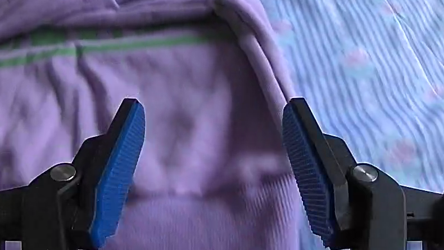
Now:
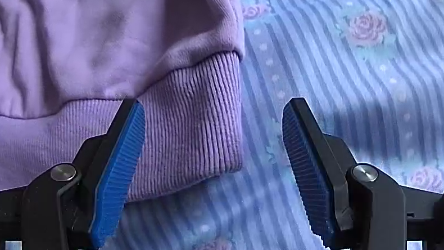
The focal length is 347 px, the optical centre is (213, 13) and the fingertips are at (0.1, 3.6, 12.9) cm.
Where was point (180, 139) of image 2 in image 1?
[249, 241]
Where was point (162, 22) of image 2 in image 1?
[229, 131]
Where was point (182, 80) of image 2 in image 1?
[252, 195]
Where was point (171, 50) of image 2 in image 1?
[242, 165]
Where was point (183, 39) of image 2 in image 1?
[250, 153]
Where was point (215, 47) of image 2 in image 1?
[283, 170]
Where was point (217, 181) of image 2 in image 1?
out of view
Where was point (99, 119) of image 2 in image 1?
[171, 214]
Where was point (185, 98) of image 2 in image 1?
[255, 209]
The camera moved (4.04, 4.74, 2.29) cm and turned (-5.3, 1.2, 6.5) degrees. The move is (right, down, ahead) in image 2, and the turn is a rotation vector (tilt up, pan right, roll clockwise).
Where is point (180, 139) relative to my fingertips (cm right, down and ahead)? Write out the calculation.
In image 1: (249, 241)
Lens distortion: too large to triangulate
Depth by eye ≈ 13.4 cm
Right of the camera ≈ -1.3 cm
Down from the camera ≈ 5.1 cm
From the fingertips = (right, down, depth) - fingertips = (-1.3, 5.1, 13.4) - (0.1, 3.6, 12.9) = (-1.4, 1.5, 0.5) cm
Between the fingers? maybe
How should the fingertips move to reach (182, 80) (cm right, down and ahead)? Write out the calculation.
In image 1: (252, 195)
Lens distortion: too large to triangulate
Depth by eye ≈ 15.1 cm
Right of the camera = (x - centre x) × depth / focal length = (182 - 213) × 15.1 / 347 = -1.3 cm
Down from the camera = (y - centre y) × depth / focal length = (80 - 13) × 15.1 / 347 = 2.9 cm
From the fingertips = (right, down, depth) - fingertips = (-1.3, 2.9, 15.1) - (0.1, 3.6, 12.9) = (-1.4, -0.7, 2.2) cm
Between the fingers? no
